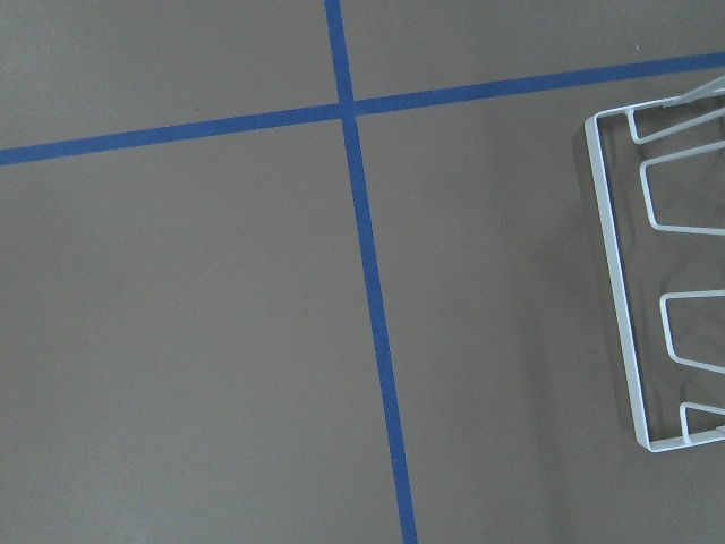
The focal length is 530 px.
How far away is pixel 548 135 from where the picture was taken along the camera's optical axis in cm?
35.4

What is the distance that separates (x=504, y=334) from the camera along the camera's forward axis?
35.9 cm

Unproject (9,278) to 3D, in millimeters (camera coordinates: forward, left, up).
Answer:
(348, 235, -3)

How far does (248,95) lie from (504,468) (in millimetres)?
307

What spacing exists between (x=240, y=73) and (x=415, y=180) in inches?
5.32

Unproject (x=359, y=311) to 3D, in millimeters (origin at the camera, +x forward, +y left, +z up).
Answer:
(356, 2, -25)

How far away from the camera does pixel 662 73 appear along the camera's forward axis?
35.5 cm

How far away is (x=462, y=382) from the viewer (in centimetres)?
36.0

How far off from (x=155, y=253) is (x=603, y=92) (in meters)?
0.319

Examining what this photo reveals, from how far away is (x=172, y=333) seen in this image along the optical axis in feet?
1.159

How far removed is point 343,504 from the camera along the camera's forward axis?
362 millimetres

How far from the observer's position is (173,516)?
14.12 inches

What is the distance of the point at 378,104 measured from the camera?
35.0cm

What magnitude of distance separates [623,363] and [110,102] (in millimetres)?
388

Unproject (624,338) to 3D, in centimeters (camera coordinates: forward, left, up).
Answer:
(36.0, -17.9, -4.4)

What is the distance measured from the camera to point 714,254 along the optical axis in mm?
360

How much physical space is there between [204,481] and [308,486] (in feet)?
0.233
